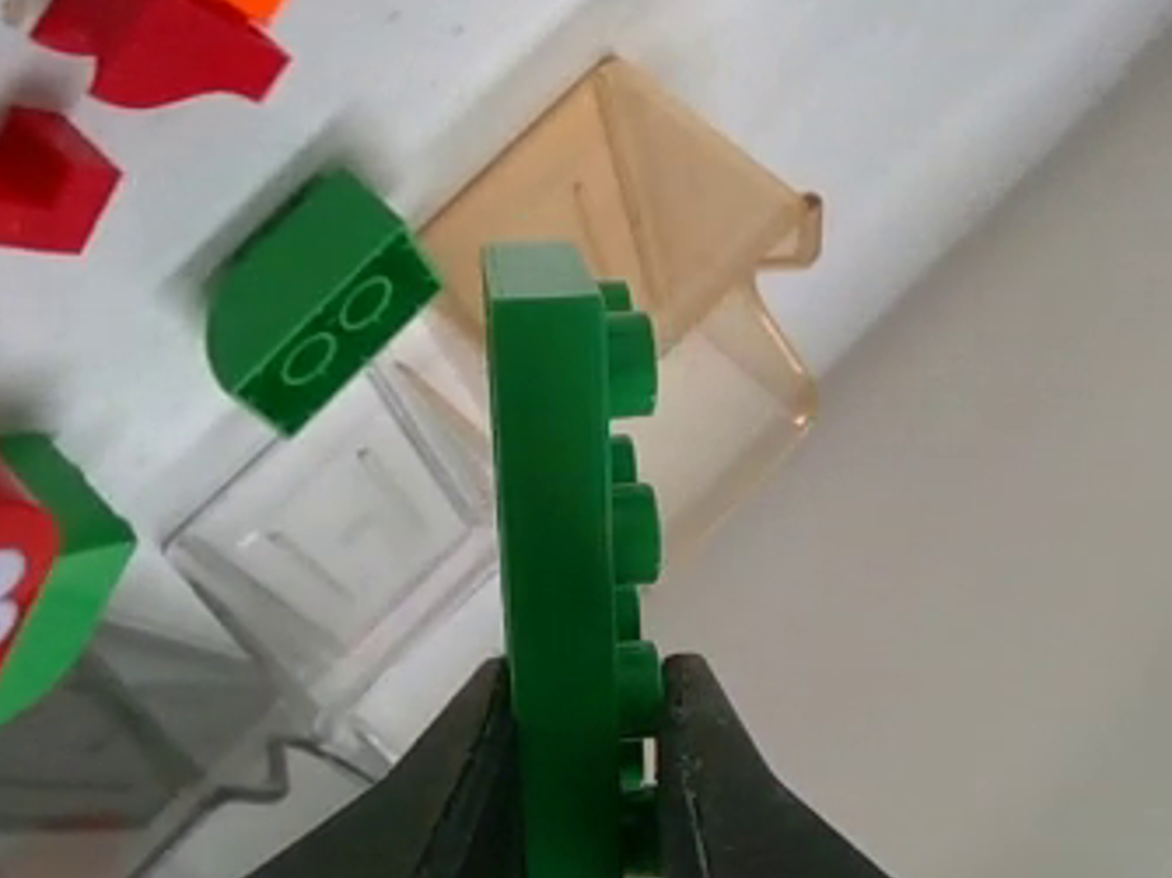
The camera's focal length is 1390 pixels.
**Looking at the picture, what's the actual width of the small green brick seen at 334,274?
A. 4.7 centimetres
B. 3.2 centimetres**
A

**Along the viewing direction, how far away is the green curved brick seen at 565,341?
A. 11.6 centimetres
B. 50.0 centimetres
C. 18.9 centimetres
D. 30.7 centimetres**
A

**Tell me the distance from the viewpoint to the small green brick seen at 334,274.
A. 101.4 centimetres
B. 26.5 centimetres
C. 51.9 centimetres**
B

